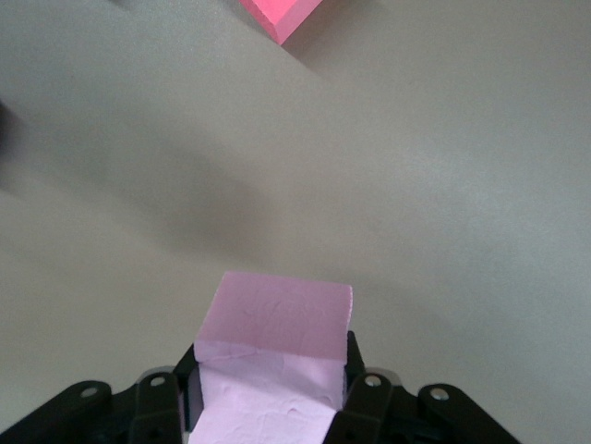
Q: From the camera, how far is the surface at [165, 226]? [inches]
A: It's roughly 11.6 in from the lens.
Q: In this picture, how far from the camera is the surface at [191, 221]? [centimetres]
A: The depth is 29.2 cm.
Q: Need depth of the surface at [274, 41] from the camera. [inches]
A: I'd estimate 9.9 in.
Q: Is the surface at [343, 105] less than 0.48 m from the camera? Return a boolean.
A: True
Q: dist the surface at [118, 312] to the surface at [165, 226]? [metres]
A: Looks like 0.096 m.
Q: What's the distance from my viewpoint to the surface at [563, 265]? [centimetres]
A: Somewhere near 29.8 cm.
